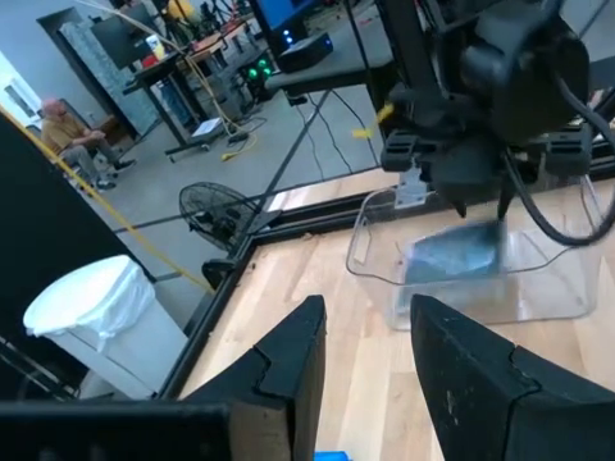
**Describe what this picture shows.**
A tilted view past black gripper fingers shows a wooden tabletop with a clear plastic container and a black robot arm over it, with a trash can, a fan, a seated person and cluttered equipment in the room beyond.

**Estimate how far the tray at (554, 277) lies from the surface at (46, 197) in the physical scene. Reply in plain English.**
Around 2.45m, point to point.

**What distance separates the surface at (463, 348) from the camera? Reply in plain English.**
The camera is 0.07m from the surface at (463, 348).

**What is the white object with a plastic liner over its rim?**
It is a trash can.

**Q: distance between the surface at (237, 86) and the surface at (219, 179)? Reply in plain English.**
Approximately 1.73m.

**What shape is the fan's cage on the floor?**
Round

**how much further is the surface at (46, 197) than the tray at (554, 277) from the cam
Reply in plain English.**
Around 1.84m, I think.

